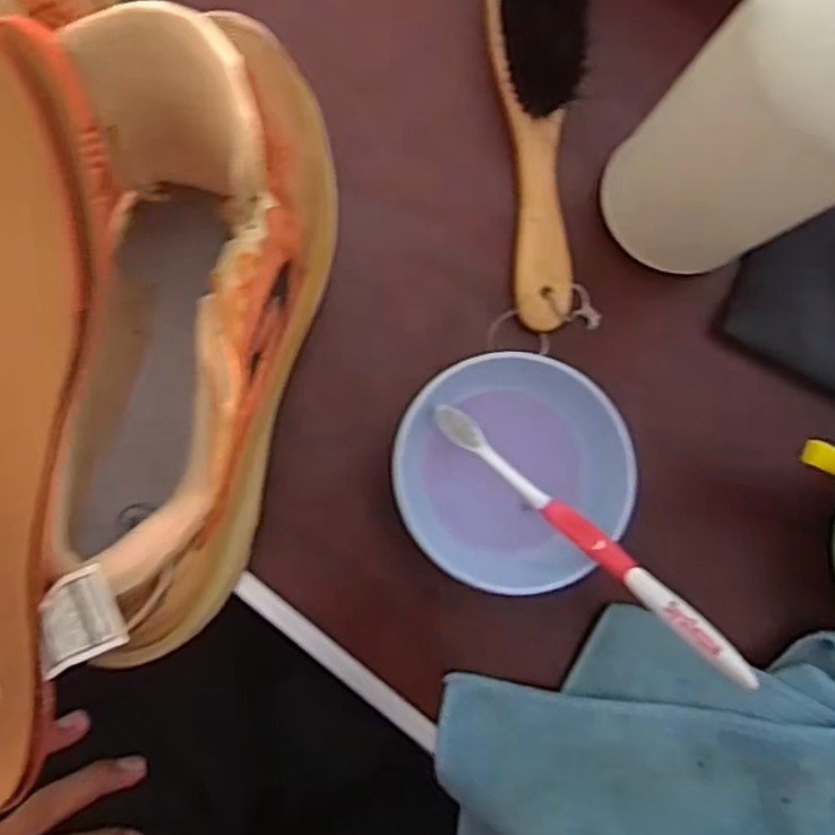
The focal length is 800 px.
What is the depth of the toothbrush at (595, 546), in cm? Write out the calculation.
Opposite edges: (437, 408), (757, 685)
Real size across the view ≈ 19.8 cm
Size in pixels = √((757 - 437)² + (685 - 408)²) = 423 px
Distance from the camera = focal length × real size / size in pixels = 800 × 19.8 / 423 = 37.4 cm
